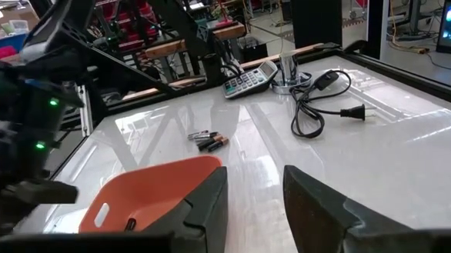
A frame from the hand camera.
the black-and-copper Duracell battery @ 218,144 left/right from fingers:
3.8 centimeters left.
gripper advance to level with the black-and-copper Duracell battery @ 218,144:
30.7 centimeters.
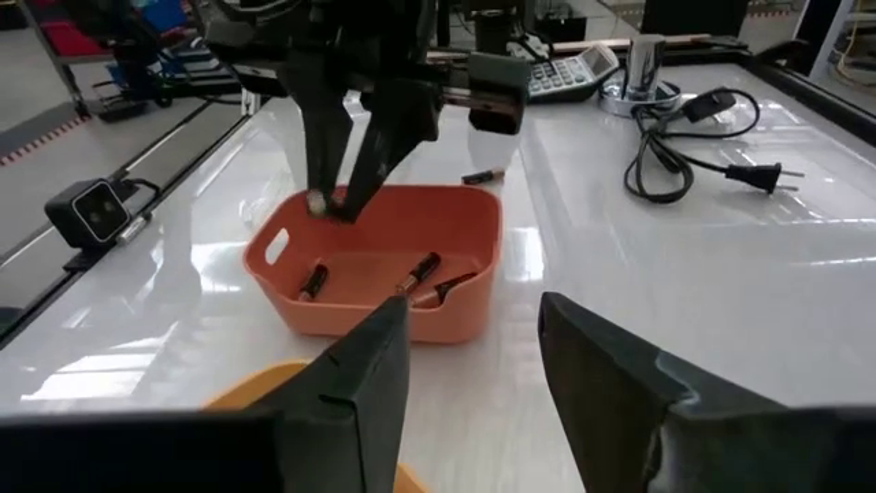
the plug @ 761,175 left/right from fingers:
25.8 centimeters right.
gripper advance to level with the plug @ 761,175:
26.9 centimeters.
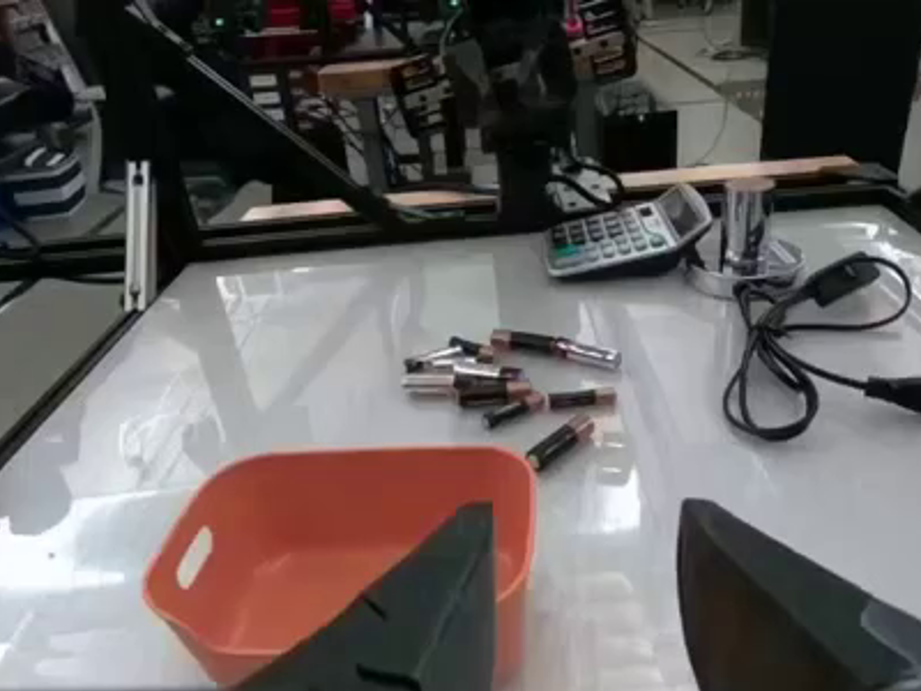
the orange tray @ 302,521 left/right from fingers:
12.1 centimeters left.
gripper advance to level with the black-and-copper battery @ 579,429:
31.2 centimeters.
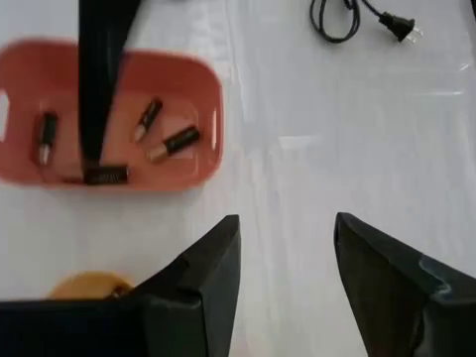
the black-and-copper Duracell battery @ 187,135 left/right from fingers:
7.3 centimeters left.
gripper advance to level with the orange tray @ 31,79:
15.2 centimeters.
